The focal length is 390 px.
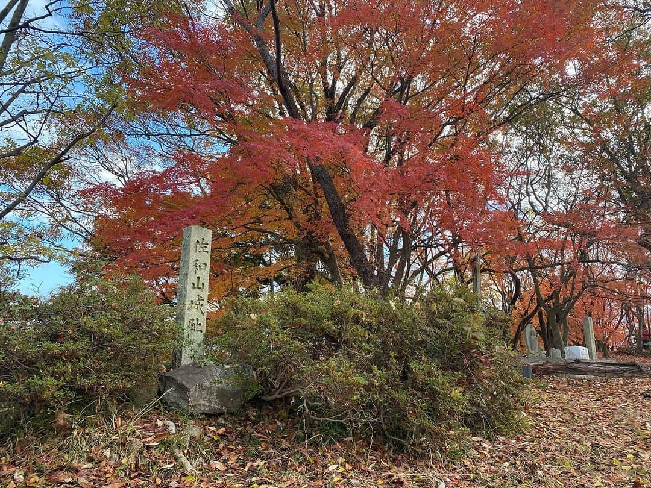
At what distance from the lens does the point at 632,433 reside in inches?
199

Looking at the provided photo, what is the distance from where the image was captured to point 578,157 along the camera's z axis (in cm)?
1158

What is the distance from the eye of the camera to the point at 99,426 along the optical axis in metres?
3.31

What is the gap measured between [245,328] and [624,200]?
39.3 ft

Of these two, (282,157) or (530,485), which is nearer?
(530,485)

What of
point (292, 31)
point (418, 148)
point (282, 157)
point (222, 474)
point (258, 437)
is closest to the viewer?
point (222, 474)

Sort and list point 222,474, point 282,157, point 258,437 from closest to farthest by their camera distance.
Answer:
point 222,474 → point 258,437 → point 282,157

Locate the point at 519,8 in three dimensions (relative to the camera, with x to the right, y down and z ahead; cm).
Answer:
(341, -414, 679)

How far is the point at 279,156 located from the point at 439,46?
3.80 m

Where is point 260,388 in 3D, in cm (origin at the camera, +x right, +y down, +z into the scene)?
(-69, 153, 411)

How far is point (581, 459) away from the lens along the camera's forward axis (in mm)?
4102

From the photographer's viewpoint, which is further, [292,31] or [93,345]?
[292,31]

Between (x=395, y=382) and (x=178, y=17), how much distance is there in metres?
7.44

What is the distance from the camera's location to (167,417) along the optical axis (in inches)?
147

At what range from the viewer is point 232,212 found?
7879mm

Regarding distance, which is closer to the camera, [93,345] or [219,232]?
[93,345]

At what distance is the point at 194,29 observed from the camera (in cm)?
704

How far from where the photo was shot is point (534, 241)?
955 cm

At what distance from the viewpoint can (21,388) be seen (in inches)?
116

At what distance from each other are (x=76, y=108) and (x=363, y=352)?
19.9ft

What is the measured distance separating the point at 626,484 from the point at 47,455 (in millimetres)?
5034

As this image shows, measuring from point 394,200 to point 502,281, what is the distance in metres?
11.4

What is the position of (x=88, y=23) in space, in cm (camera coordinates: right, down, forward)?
(-367, -343, 601)
